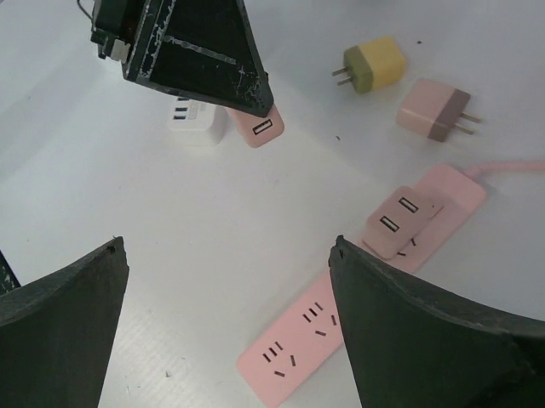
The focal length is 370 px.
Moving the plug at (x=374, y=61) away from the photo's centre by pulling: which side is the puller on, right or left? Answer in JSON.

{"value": "right"}

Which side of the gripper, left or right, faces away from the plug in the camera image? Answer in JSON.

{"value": "left"}

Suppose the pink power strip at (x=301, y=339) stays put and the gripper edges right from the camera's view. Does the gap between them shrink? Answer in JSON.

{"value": "yes"}

